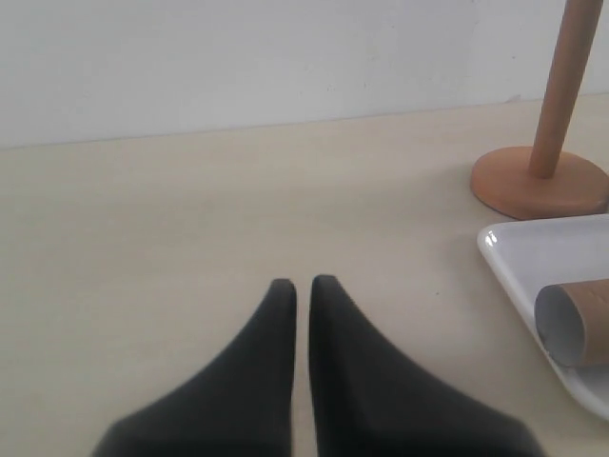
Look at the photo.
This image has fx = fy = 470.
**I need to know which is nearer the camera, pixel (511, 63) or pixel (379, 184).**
pixel (379, 184)

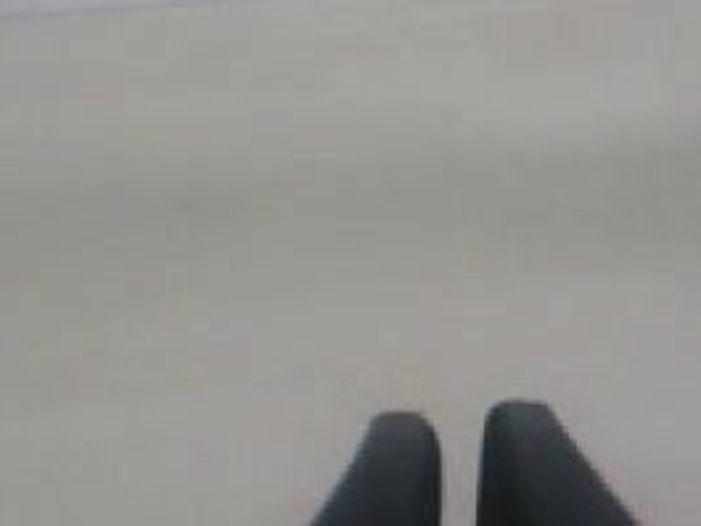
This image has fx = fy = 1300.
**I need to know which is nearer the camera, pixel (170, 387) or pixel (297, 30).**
pixel (170, 387)

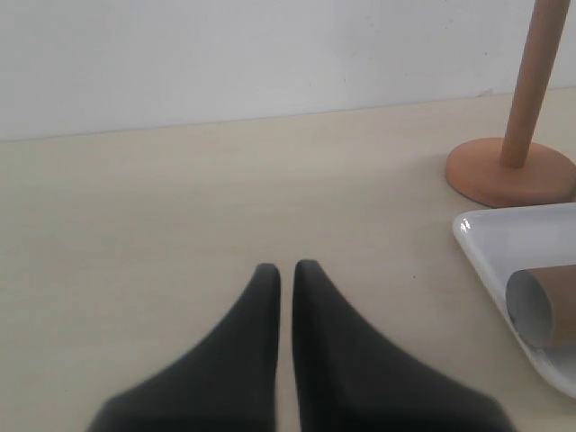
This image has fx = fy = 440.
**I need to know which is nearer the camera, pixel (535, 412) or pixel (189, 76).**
pixel (535, 412)

